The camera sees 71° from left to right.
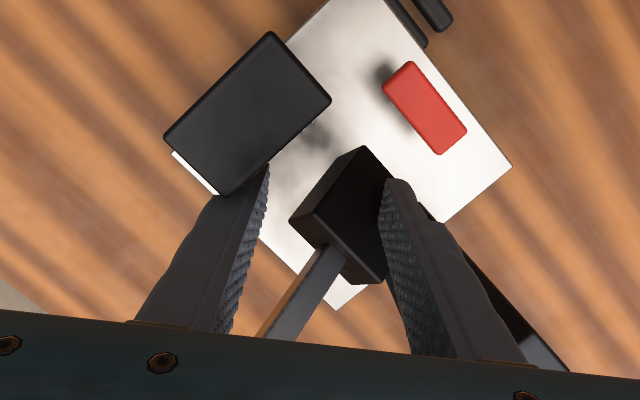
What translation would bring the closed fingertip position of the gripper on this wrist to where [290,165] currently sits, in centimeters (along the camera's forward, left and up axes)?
(11.5, 2.4, 2.2)

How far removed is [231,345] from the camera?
75mm

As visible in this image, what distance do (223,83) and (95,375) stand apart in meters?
0.097

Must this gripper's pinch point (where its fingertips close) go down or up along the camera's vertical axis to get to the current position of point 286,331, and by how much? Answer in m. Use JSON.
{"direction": "down", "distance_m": 0.059}

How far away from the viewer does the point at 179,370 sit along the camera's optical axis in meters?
0.068

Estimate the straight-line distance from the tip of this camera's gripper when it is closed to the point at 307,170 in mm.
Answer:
119

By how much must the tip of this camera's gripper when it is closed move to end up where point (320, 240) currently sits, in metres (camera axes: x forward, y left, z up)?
(0.005, 0.002, -0.022)

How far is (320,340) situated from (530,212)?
0.228 metres

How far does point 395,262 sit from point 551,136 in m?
0.286

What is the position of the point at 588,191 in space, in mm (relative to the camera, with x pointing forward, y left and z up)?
(398, -240, 8)

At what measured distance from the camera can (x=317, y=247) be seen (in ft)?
0.707

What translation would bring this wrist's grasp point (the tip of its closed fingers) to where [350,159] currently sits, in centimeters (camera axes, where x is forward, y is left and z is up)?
(1.1, -1.3, 1.7)

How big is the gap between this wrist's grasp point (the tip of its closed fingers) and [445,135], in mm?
114

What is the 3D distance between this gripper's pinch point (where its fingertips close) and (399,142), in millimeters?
133

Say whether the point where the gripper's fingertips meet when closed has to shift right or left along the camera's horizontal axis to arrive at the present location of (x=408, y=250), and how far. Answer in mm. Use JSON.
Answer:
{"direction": "right", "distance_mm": 27}

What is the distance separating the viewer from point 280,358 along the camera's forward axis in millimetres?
73

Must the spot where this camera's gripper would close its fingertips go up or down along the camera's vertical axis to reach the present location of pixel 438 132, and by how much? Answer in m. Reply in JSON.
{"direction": "up", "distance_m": 0.040}

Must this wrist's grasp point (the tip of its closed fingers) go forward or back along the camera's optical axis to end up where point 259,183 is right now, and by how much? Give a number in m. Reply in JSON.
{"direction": "back", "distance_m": 0.032}

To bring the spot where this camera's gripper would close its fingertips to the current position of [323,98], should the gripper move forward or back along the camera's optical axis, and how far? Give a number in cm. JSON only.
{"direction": "back", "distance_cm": 6.5}

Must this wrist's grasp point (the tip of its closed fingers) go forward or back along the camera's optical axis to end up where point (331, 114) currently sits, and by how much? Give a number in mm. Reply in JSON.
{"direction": "forward", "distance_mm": 105}
